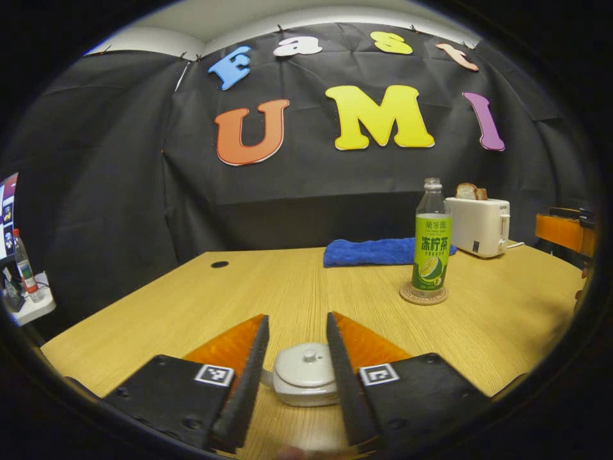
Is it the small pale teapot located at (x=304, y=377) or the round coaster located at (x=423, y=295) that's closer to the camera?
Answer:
small pale teapot
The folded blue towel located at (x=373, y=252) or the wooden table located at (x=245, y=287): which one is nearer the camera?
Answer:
wooden table
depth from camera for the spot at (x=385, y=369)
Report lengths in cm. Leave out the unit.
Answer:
6.2
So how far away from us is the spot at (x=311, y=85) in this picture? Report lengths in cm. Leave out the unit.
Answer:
57.0
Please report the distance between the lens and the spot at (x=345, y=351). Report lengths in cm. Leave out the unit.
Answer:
8.8
